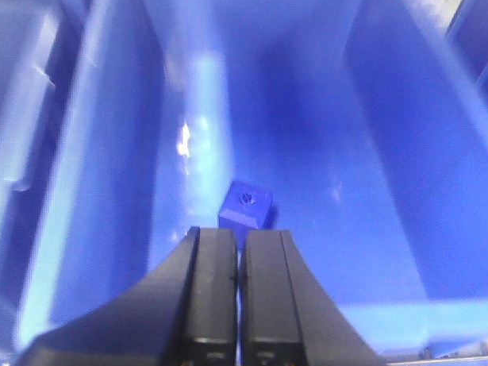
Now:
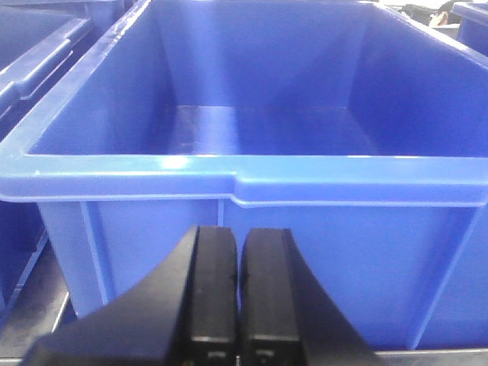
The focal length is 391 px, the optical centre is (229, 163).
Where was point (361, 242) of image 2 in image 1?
hidden
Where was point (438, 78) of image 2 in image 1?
[431, 91]
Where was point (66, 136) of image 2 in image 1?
[74, 262]
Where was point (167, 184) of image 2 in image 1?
hidden
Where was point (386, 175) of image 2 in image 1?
hidden
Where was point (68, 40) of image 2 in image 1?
[46, 76]
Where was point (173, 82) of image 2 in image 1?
[158, 39]
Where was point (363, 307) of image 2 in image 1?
hidden
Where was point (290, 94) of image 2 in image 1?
[284, 45]
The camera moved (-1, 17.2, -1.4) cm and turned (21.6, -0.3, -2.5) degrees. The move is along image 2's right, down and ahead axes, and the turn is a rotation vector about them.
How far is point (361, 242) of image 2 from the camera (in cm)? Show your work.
In image 1: hidden, so can't triangulate
Estimated depth ≈ 21.7 cm
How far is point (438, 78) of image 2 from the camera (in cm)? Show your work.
In image 1: (431, 91)
Lens distortion: small
Without the rotation = (431, 91) rotated by (-21.6, 0.3, 2.5) degrees = (435, 249)
Shift in y = 249 - 78 = 171 px
Pixels from centre = 249 - 163 = 86 px
Depth = (focal length * move down - pixels from centre * move ahead) / shift = (391 * 17.2 - 86 * (-1.4)) / 171 = (6725.2 - (-120.4)) / 171 = 6845.6 / 171 = 40.0 cm
